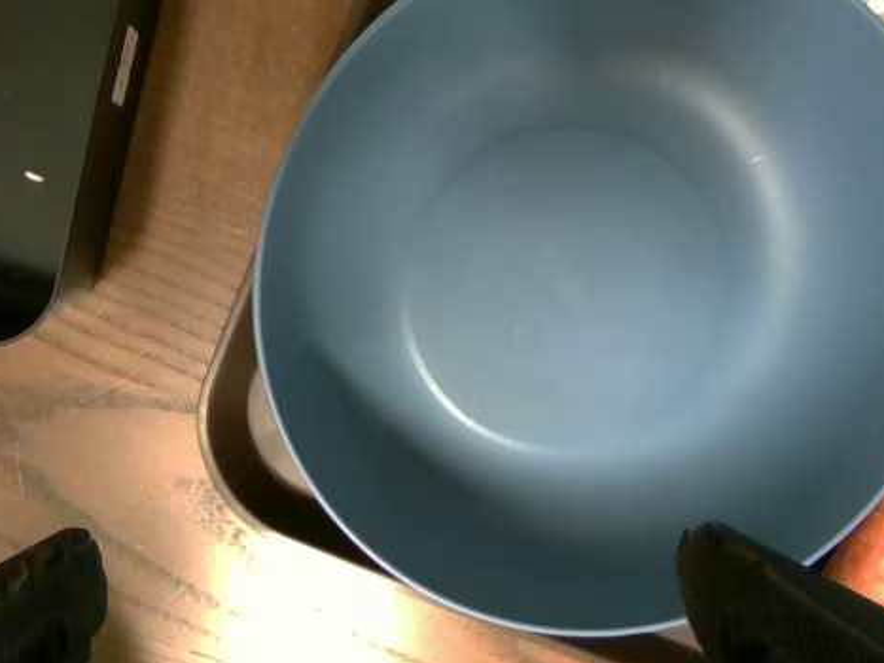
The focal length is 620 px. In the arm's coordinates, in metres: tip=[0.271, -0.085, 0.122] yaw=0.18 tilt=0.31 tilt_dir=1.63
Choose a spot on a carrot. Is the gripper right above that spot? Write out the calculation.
Carrot: at (881, 557)
Spot straight below the gripper: (371, 390)
Offset right in the image ≈ 0.180 m
Offset up in the image ≈ -0.058 m
Image right, in the arm's axes = (cos(yaw), sin(yaw)) = (cos(0.18), sin(0.18)) = (0.984, 0.179)
Image up, in the arm's axes = (-sin(yaw), cos(yaw)) = (-0.179, 0.984)
Move = offset right · image right + offset up · image up = 0.180 · (0.984, 0.179) + (-0.058) · (-0.179, 0.984) = (0.188, -0.025) m
Target = tip + move = (0.271, -0.085) + (0.188, -0.025) = (0.459, -0.110) m
Length of the move = √(0.188² + (-0.025)²) = 0.190 m
Lined up (within 0.02 m)? 0.190 ≥ 0.02, so no
